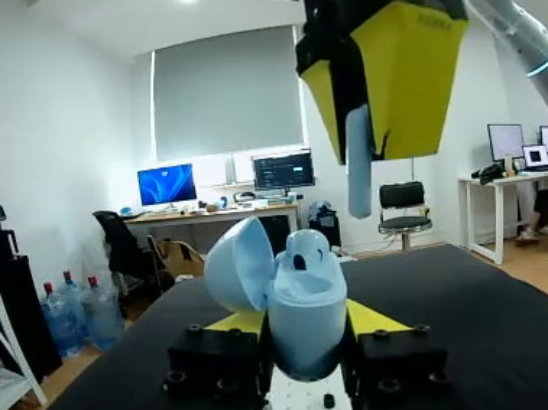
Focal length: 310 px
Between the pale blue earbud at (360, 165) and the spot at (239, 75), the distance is 3.02 m.
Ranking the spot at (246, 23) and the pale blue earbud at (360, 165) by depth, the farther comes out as the spot at (246, 23).
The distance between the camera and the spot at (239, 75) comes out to 2.80 m.
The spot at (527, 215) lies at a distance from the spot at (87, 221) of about 4.07 m.
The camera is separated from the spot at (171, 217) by 2.28 m.
